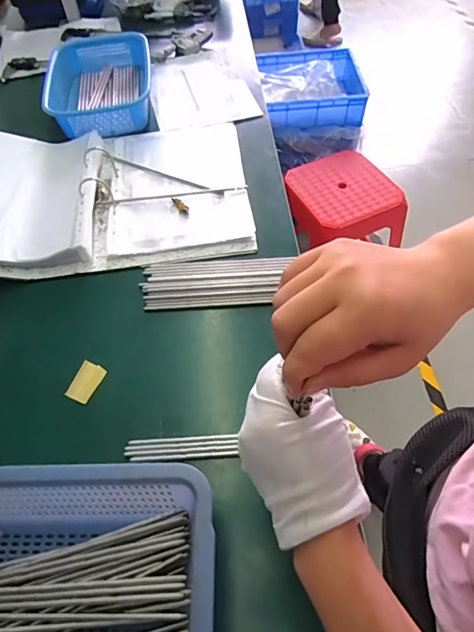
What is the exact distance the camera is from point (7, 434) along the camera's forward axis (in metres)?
0.52

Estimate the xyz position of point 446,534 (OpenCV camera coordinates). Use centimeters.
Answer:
(16.4, 17.1, 33.6)

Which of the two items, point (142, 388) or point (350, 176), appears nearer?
point (142, 388)

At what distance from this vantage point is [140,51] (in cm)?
90.6

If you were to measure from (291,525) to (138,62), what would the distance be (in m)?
0.97

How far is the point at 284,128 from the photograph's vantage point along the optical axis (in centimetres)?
127.1

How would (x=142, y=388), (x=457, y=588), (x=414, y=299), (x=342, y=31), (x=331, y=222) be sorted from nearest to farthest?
(x=414, y=299)
(x=457, y=588)
(x=142, y=388)
(x=331, y=222)
(x=342, y=31)

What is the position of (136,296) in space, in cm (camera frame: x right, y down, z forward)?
(-14.7, -2.8, 62.6)

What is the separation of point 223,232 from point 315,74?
924 millimetres

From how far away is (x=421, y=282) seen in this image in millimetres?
228

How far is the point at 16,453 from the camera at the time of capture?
49.8 centimetres

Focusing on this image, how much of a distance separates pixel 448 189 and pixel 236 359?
5.050ft

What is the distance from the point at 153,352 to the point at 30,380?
0.16 metres

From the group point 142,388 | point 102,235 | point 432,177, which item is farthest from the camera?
point 432,177

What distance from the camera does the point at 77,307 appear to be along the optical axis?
0.61 meters

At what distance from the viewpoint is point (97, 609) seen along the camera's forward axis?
1.282 ft

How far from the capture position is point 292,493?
26.3cm

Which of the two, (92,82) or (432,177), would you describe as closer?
(92,82)

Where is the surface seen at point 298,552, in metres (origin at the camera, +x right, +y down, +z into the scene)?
(0.037, 0.144, 0.260)

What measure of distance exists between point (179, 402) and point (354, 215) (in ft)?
2.44

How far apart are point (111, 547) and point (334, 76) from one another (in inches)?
54.90

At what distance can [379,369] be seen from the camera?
0.23 meters

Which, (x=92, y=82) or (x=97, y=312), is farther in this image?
(x=92, y=82)
